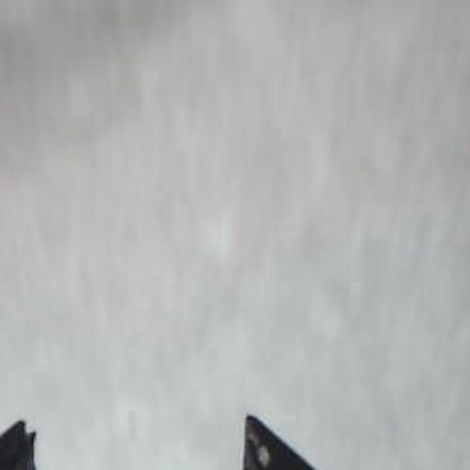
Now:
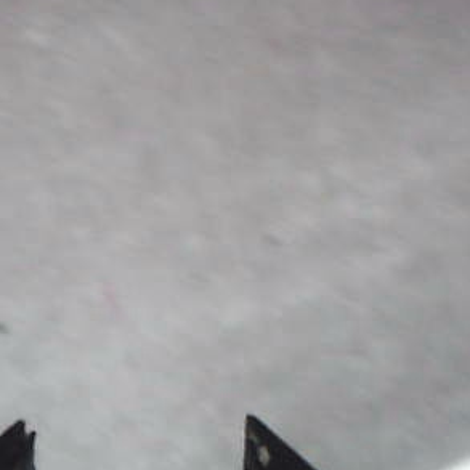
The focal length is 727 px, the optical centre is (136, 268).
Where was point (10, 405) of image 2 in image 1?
out of view
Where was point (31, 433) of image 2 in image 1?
on the gripper
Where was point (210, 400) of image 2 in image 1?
out of view
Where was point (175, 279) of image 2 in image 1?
out of view
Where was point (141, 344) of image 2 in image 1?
out of view
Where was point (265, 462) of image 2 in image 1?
on the gripper
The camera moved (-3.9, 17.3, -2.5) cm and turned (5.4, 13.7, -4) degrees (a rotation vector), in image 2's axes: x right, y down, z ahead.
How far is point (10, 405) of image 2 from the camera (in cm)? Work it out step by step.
Same point in image 1: out of view, so can't triangulate
Depth by eye ≈ 28.4 cm
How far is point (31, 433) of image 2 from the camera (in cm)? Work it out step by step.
Same point in image 1: it moves with the camera, so can't triangulate
Depth by eye ≈ 28.5 cm
